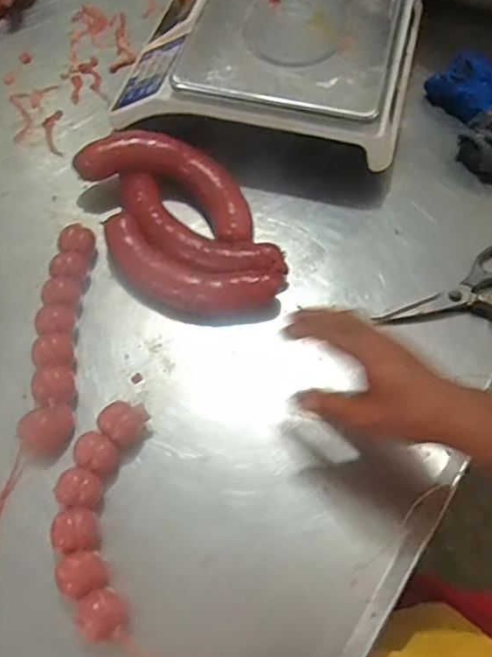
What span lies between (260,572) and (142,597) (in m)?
0.095

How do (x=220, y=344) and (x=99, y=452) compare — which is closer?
(x=99, y=452)

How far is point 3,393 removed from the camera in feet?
1.817

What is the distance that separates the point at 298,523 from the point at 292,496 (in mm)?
22

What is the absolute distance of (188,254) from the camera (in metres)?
0.580

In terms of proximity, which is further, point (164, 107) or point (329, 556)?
point (164, 107)

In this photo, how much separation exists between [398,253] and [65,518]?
413 mm

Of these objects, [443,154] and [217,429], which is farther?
[443,154]

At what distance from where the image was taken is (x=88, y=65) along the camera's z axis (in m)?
0.744

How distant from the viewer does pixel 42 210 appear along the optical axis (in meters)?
0.646

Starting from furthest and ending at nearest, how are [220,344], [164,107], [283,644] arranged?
1. [164,107]
2. [220,344]
3. [283,644]

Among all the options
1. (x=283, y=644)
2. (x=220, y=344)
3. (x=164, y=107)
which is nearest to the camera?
(x=283, y=644)

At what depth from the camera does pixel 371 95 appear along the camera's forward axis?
0.588m

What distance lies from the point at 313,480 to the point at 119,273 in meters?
0.286

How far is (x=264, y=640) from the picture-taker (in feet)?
1.475

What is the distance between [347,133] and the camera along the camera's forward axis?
0.593 meters

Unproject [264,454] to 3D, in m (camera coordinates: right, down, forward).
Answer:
(0.016, 0.112, 0.518)

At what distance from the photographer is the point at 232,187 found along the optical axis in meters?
0.623

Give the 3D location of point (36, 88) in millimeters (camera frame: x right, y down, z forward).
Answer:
(-269, -308, 728)

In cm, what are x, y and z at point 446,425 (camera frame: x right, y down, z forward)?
(14.2, 6.8, 40.9)

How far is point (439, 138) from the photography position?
0.687 meters

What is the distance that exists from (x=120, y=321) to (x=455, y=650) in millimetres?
409

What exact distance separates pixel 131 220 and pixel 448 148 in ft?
1.260
